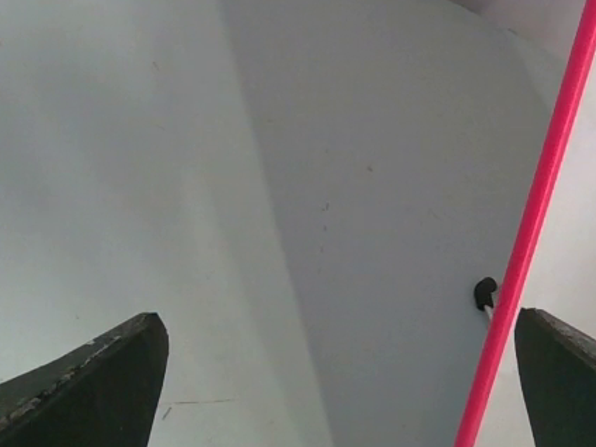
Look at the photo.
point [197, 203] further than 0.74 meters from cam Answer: No
